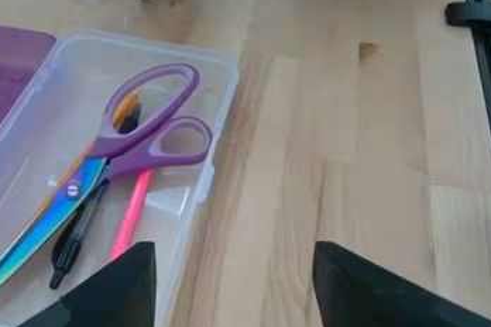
1. Gripper's leading side when heading for the purple-handled scissors at pixel x=110, y=168, camera view: right or left?
left
2. In a vertically flipped version of this photo, is the dark pencil at pixel x=68, y=237 on the right or left?
left
